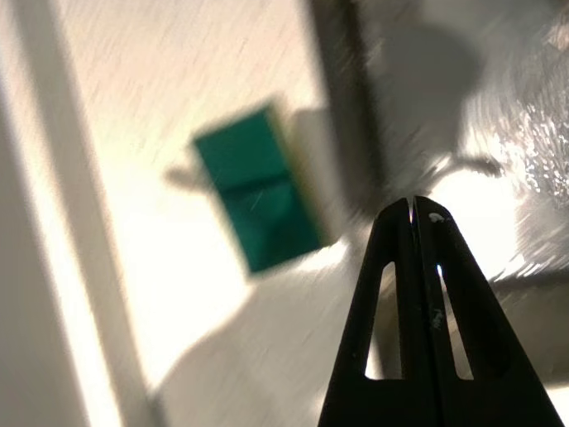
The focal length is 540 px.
> What's the distance to the surface at column 167, row 327 from the camera position? Use mm. Roughly is fine. Leave out the unit.
394
> What depth does the camera see the surface at column 28, row 32 at? Use mm. Roughly is fine. Leave out the unit.
363
> what is distance of the surface at column 340, row 242 to the camera
Use mm. Roughly is fine. Leave out the unit.
359
> For this image, determine the depth of the surface at column 40, row 34. Use mm. Roughly is fine. Leave out the unit.
373
> What distance separates the surface at column 203, row 345 from the camera? Use mm. Roughly is fine. Leave out the unit.
388
> Estimate the distance that separates the surface at column 237, row 103 and the surface at column 340, row 242. Use mm. Roughly is fine. Leave out the unit.
113
> The surface at column 203, row 161 — depth? Use mm. Roughly is fine. Leave out the unit.
351
> Estimate the distance between the camera and the surface at column 237, row 103. Use mm. Roughly is fine. Leave out the unit.
365
